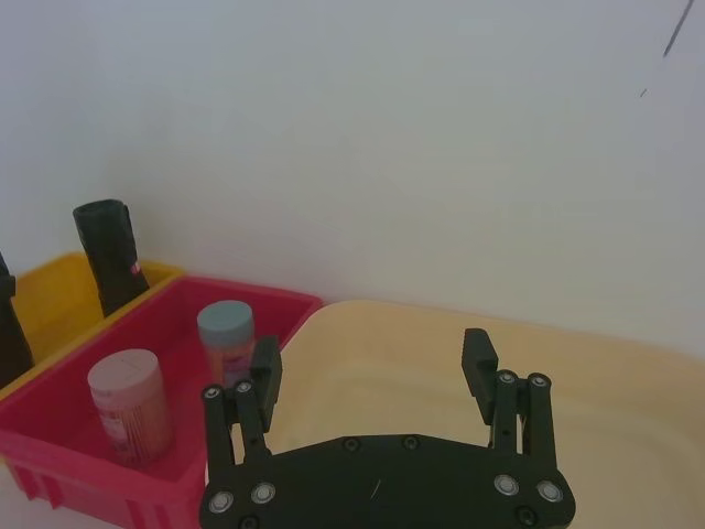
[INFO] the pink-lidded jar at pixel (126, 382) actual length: 9.0 centimeters
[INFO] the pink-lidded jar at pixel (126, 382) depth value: 31.6 centimeters
